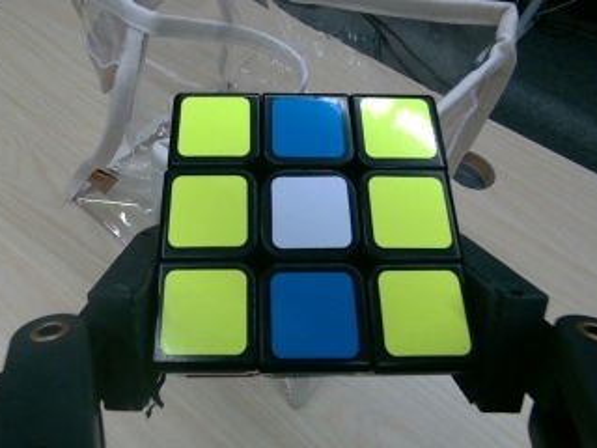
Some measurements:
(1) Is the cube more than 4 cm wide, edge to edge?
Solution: yep
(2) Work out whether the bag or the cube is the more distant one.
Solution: the bag
